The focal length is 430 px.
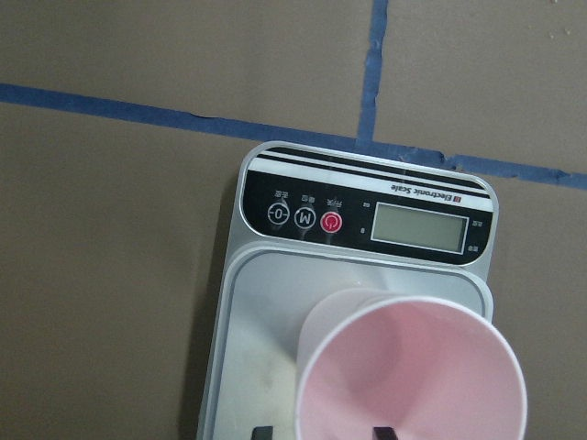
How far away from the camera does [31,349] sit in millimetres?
233

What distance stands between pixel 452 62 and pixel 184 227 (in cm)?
18.6

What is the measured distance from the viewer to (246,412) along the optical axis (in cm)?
21.9

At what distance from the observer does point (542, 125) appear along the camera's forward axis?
26.5cm

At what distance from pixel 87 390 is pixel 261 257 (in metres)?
0.127

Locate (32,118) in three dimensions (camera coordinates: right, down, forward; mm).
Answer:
(-141, -56, 229)

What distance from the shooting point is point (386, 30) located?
25.1cm

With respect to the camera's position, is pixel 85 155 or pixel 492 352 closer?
pixel 492 352

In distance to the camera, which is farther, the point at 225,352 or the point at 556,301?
the point at 556,301

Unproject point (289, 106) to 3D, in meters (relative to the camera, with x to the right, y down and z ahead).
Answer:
(-0.003, -0.067, 0.245)

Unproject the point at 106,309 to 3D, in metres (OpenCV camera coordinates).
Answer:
(-0.104, 0.048, 0.237)

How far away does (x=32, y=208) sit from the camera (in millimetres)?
231

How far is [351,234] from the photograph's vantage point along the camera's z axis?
234 millimetres

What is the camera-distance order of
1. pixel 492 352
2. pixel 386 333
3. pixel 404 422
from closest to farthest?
pixel 492 352, pixel 404 422, pixel 386 333

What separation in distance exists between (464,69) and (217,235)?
0.584 ft

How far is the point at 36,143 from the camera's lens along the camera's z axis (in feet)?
0.753

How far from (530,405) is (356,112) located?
0.216m

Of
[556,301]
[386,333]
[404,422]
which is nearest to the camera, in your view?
[404,422]

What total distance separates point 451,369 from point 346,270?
0.069m

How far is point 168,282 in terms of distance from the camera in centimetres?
24.1

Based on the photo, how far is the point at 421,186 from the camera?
0.237 meters

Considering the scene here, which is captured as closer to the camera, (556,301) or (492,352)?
(492,352)

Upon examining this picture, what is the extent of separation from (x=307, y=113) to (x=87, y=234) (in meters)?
0.141
